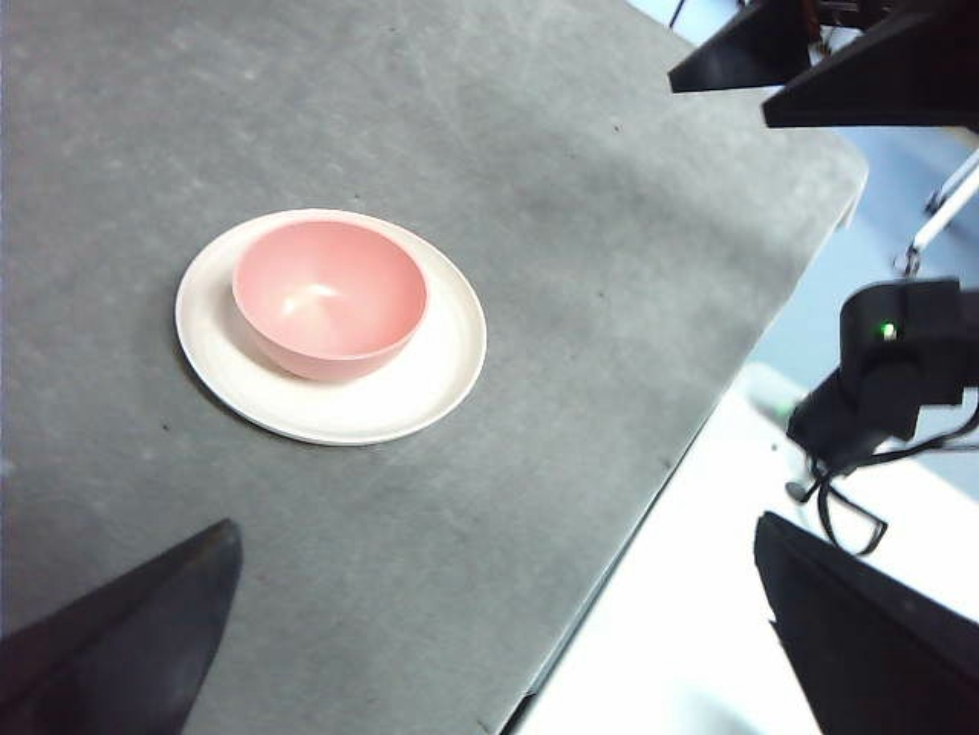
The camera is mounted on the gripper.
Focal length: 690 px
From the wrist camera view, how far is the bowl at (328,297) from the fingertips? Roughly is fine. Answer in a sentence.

The bowl is 39 cm away.

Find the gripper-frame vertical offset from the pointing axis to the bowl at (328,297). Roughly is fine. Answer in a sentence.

It's 5 cm down.

